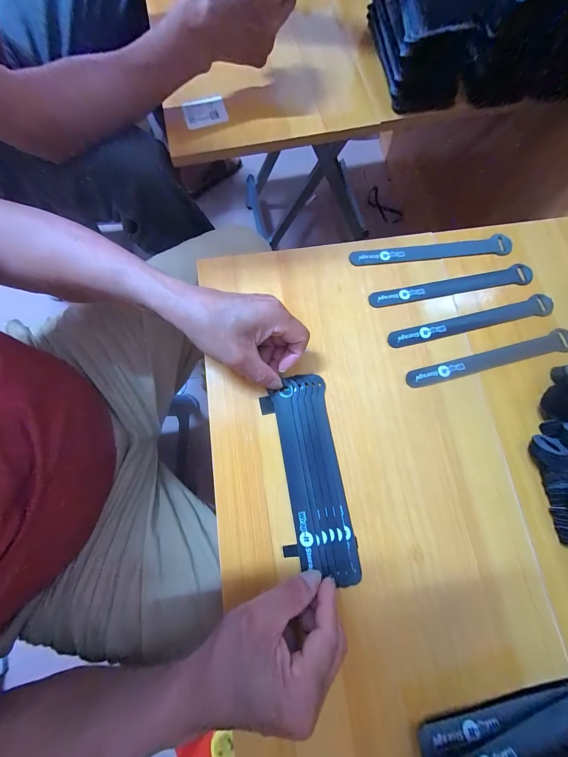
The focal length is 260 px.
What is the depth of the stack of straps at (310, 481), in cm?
26.7
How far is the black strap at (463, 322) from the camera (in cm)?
30.6
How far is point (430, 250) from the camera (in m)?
0.33
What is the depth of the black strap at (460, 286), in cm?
31.8
